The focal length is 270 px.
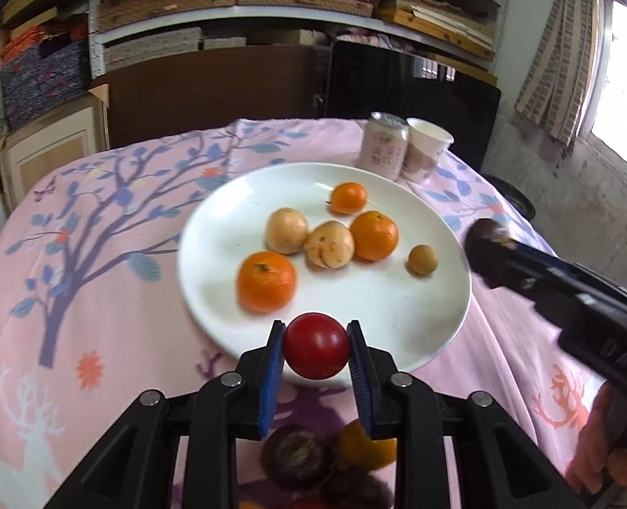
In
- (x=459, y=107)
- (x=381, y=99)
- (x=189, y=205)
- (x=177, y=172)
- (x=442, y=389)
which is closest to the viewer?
(x=442, y=389)

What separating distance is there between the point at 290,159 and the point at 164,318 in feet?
0.930

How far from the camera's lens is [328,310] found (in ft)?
0.684

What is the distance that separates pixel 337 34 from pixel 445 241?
1.143m

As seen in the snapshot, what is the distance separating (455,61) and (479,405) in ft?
4.710

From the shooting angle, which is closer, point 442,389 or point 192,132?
point 442,389

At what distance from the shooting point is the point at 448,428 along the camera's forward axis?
5.9 cm

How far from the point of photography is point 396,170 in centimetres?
36.0

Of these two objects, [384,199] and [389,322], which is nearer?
[389,322]

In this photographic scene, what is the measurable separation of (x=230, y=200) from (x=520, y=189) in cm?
159.2

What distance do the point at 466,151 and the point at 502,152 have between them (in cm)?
28.5

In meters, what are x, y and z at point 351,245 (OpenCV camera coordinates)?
(0.032, -0.008, 0.222)

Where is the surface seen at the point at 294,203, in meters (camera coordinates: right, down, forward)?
(-0.021, -0.056, 0.295)

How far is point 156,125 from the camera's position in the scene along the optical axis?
32.17 inches

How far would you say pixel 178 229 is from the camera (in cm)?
26.0

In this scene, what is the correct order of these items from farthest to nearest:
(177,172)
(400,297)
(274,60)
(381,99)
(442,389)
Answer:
1. (381,99)
2. (274,60)
3. (177,172)
4. (400,297)
5. (442,389)

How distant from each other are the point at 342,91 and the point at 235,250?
3.043ft

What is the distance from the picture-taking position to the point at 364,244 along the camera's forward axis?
231 millimetres

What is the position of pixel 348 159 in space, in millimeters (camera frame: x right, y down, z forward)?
(55, -150, 406)

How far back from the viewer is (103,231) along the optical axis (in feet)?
0.791

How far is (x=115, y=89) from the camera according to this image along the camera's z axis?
2.164 feet

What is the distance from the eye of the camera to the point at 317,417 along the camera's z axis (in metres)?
0.154

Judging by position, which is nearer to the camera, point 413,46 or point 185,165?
point 185,165
